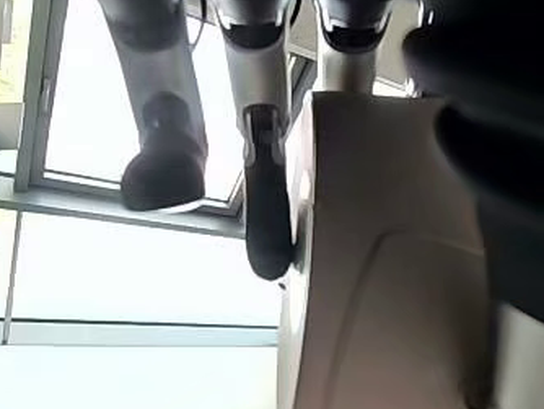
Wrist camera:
Q: At what distance from the camera does the surface at (x=250, y=184) appear? No need to be exact. Answer in a sentence.
A: The surface at (x=250, y=184) sits about 5 in away.
Q: Check whether the distance from the camera to the surface at (x=367, y=150) is below 3 in. True or false?
A: false
Q: Say the depth of the surface at (x=465, y=214). No need to be exact. Answer in a sentence.
A: I'd estimate 3 in.
Q: How far is the surface at (x=367, y=150) to the surface at (x=465, y=214)? No need to be exact. Tell me briefly.
A: Around 1 in, point to point.
Q: checking depth order, the surface at (x=246, y=54) or the surface at (x=448, y=258) nearer the camera? Tell me briefly.
A: The surface at (x=448, y=258).
